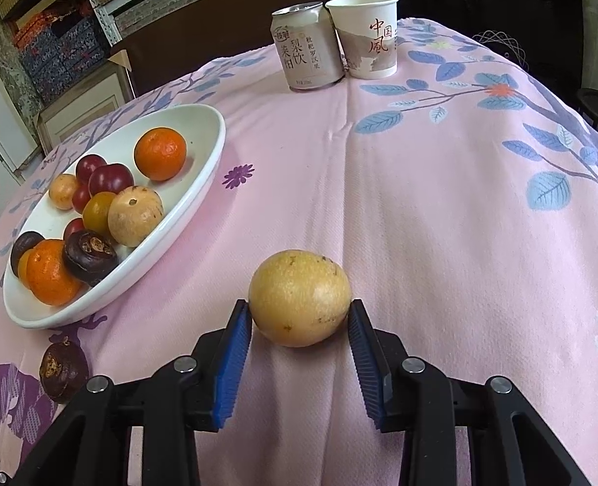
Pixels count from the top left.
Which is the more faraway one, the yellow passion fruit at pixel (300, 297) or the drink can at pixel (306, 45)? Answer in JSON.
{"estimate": "drink can"}

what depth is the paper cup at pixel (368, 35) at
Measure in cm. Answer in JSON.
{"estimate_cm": 22.7}

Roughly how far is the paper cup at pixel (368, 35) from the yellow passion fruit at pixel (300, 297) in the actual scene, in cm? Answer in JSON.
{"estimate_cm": 25.0}

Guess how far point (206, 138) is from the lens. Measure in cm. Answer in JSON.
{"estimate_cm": 22.9}

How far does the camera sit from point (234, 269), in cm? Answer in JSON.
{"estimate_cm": 16.3}

